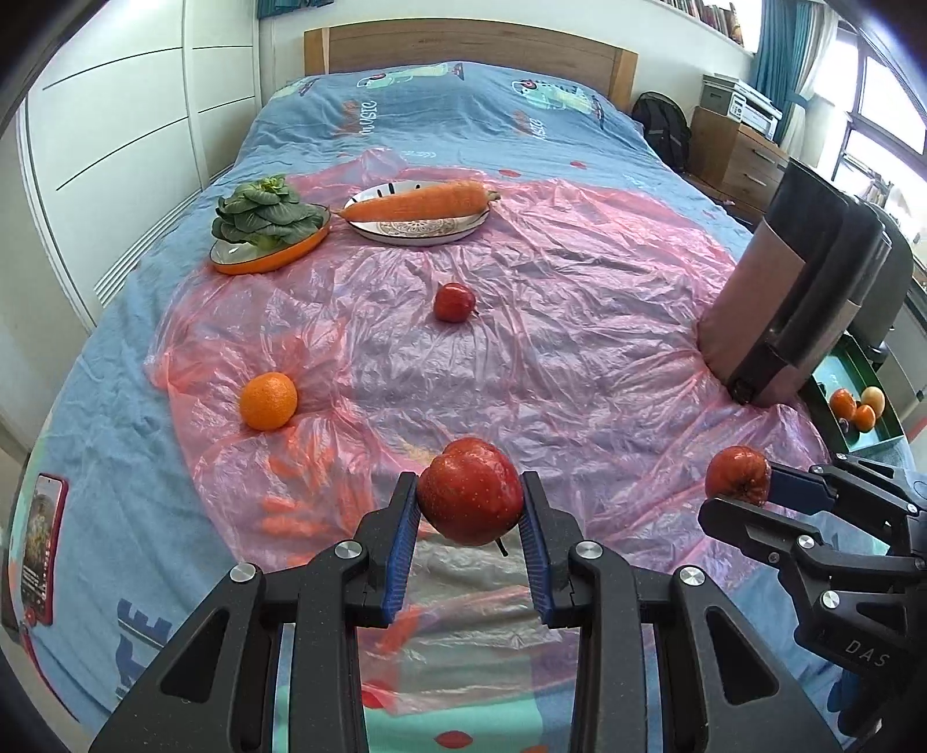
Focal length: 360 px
the small red apple, width
Give it in cm. Reply in plain English.
Answer:
The breadth of the small red apple is about 3.6 centimetres.
If you measured straight from the small red apple at (455,302) to the carrot at (420,202) with a ruler, what would you get? Give it in cm. Reply in plain English.
Answer:
The segment joining the small red apple and the carrot has a length of 18.8 centimetres.
Along the viewing direction, how far away is the pink plastic sheet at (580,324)? Give it in cm. Reply in plain English.
Answer:
The photo places the pink plastic sheet at a depth of 30.6 centimetres.
which is deeper the small red apple or the carrot
Reply in plain English.
Answer:
For the small red apple versus the carrot, the deeper object is the carrot.
